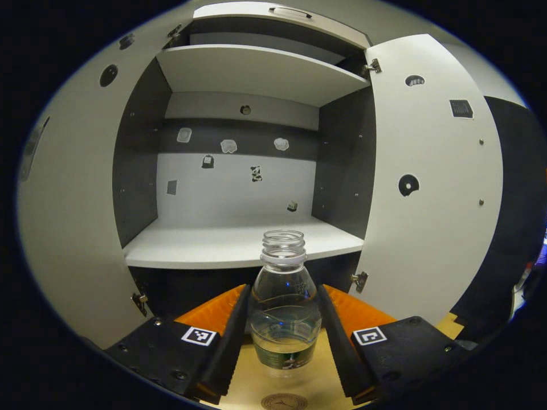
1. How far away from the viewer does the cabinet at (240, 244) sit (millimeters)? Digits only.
311
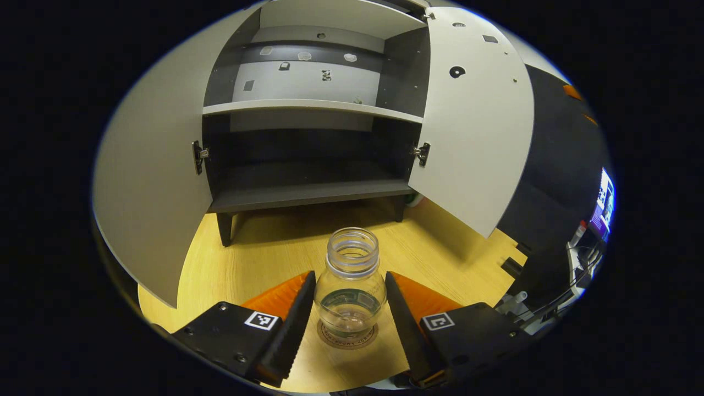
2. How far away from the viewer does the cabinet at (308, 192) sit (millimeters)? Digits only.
317
